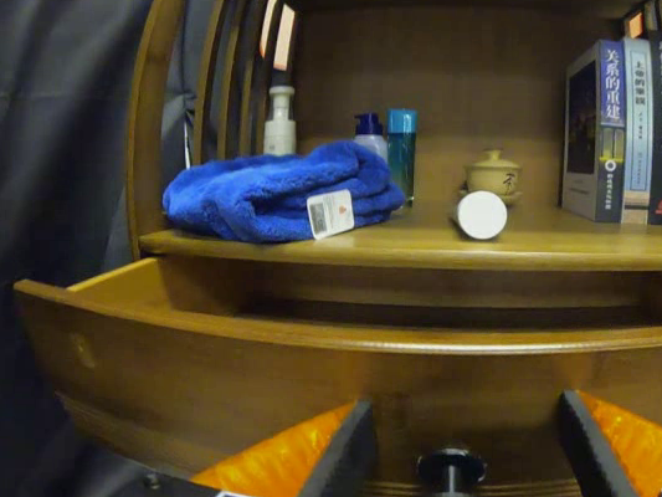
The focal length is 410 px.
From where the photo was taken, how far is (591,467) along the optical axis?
80 mm

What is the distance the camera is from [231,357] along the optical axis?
0.160 metres

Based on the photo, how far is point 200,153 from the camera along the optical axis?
0.429 meters

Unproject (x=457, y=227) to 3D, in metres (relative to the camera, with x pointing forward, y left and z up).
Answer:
(0.358, -0.115, 0.022)

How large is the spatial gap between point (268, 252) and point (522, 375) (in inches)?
8.30

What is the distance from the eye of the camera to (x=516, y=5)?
485mm

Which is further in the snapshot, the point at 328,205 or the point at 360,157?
the point at 360,157

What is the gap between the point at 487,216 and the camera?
0.285 m

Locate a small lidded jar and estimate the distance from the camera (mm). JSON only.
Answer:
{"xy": [492, 174], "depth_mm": 485}

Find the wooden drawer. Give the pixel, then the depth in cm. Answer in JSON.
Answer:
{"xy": [452, 379], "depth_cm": 13.4}

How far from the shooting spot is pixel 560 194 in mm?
541

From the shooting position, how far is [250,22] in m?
0.462

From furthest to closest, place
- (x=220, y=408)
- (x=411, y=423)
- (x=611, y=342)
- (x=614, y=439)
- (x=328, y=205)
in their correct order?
(x=328, y=205), (x=220, y=408), (x=411, y=423), (x=611, y=342), (x=614, y=439)

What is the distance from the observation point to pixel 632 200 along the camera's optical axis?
0.358m

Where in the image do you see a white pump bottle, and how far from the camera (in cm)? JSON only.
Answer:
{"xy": [280, 121], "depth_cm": 53.8}

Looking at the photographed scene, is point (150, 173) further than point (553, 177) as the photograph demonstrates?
No

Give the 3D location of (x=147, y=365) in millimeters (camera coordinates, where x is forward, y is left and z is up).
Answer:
(179, 95, -63)

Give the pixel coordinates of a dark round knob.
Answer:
(450, 469)

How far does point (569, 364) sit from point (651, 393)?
44mm

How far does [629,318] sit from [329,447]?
416 mm

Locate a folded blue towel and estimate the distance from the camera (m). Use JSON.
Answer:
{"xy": [272, 190], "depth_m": 0.280}

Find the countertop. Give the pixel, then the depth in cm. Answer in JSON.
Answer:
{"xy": [601, 249], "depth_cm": 25.1}

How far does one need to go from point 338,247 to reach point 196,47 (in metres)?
1.065
